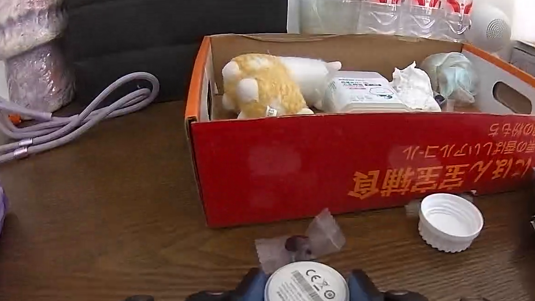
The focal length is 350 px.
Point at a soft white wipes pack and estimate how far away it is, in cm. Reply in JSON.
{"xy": [363, 96], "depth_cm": 26.9}
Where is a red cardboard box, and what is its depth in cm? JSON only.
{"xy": [356, 169], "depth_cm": 19.3}
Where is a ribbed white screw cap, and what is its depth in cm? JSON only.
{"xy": [450, 222], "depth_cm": 19.5}
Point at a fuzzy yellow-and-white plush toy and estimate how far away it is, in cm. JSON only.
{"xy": [270, 90], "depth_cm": 25.9}
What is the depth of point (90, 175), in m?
0.240
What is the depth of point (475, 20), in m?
0.450
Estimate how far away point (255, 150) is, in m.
0.168
